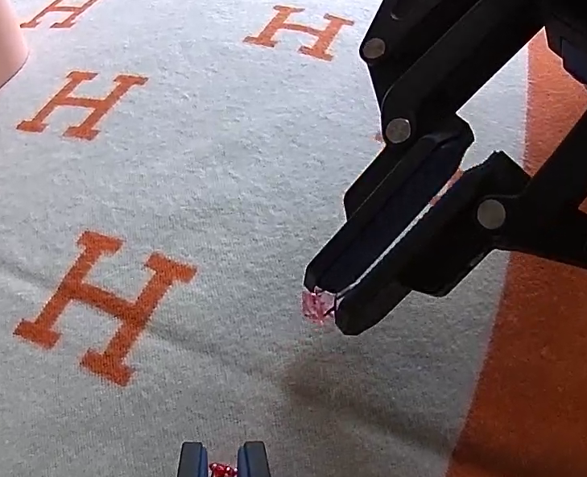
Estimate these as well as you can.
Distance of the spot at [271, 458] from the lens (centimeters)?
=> 12.6
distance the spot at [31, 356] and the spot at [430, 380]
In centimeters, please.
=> 12.6
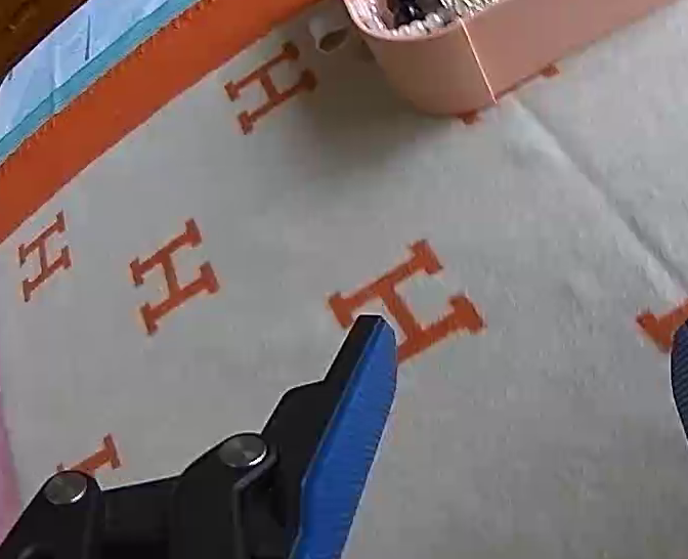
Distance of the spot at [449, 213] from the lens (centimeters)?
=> 23.9
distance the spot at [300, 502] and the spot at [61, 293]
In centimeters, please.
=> 29.7
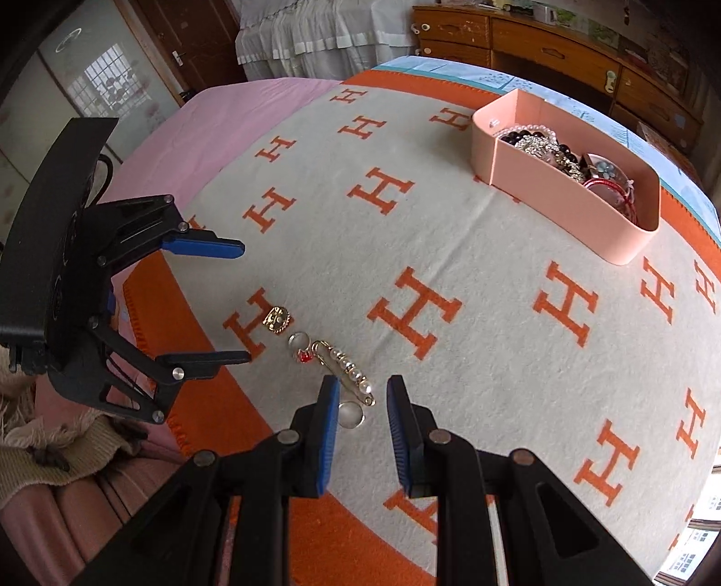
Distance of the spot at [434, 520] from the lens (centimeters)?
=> 11.3
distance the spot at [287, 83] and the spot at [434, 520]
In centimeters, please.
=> 117.0
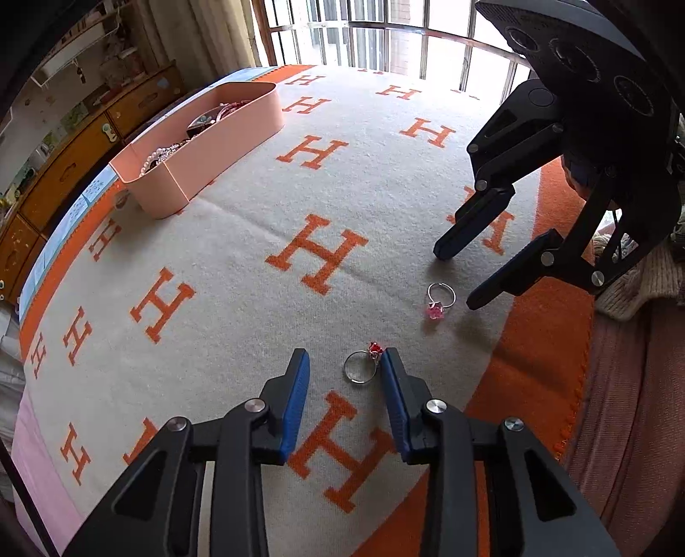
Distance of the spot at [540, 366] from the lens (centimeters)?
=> 11.6
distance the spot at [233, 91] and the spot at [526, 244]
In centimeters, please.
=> 35.1
